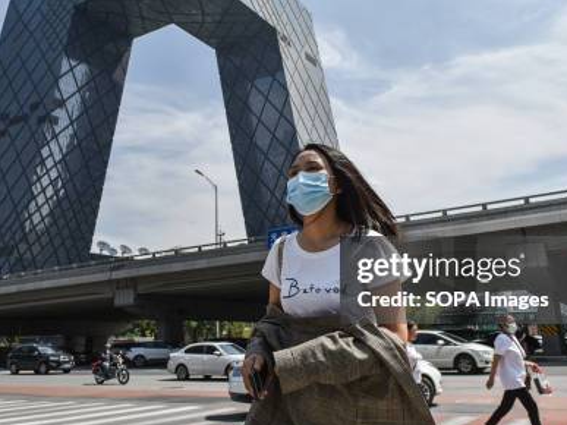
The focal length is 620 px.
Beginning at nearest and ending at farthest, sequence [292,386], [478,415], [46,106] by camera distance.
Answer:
[292,386], [478,415], [46,106]

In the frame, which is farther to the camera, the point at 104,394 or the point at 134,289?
the point at 134,289

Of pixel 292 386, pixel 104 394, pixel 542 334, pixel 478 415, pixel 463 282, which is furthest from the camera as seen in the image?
pixel 542 334

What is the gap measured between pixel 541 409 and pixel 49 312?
52641 mm

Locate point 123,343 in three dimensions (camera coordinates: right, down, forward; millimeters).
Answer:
(-12497, 10224, 48459)

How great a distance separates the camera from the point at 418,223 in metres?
31.6

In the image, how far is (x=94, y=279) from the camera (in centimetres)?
4347

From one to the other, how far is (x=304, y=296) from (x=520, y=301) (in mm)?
3233

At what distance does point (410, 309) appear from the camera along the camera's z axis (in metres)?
4.04

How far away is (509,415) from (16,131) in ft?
245

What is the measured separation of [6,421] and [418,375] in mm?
12113

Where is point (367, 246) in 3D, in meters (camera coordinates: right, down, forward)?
(0.35, 0.14, 2.61)

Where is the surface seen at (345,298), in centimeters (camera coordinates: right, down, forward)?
(24, 34, 250)

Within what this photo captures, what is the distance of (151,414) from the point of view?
45.2ft

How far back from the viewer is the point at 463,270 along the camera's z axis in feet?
16.6

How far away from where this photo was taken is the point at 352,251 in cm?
261

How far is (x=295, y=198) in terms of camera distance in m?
2.90

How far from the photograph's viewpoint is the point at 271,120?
7943 centimetres

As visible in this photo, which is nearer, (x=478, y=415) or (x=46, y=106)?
(x=478, y=415)

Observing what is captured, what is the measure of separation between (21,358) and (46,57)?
165 feet

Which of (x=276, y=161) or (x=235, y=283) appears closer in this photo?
(x=235, y=283)

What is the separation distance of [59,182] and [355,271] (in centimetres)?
7597

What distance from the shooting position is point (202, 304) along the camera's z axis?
49766 mm
